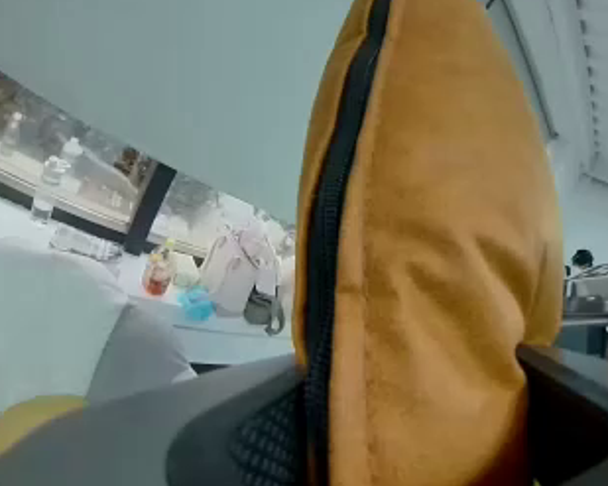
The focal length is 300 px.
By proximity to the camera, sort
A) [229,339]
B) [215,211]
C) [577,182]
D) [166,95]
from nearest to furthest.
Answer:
[166,95], [229,339], [215,211], [577,182]

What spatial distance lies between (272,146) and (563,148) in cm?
280.7

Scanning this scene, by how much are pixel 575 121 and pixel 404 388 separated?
3.04 metres

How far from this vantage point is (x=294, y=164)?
126.9 centimetres

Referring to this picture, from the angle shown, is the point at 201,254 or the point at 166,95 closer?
the point at 166,95

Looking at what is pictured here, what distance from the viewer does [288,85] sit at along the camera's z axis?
3.618 ft

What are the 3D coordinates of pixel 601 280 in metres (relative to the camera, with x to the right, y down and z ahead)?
(0.223, 0.039, 0.154)

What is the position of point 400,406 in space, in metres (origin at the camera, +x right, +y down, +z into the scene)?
(0.025, 0.049, 0.080)

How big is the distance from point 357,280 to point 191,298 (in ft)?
3.92

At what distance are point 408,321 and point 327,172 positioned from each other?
52 mm

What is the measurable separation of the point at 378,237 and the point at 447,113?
0.05 meters

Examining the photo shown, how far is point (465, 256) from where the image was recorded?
0.275ft

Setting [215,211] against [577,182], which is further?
[577,182]

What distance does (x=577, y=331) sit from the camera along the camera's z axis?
135 millimetres

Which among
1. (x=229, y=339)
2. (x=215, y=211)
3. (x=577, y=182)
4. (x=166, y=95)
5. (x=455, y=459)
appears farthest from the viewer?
(x=577, y=182)

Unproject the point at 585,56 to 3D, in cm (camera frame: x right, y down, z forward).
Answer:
(197.0, -142.2, 125.4)

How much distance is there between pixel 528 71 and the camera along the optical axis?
1.52 m

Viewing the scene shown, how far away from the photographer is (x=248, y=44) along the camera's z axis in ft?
3.23

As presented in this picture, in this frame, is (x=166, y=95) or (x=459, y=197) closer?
(x=459, y=197)

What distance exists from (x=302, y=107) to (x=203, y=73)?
15.34 inches

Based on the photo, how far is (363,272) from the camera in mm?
87

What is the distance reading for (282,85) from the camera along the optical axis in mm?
1095

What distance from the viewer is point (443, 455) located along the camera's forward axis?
0.257 feet
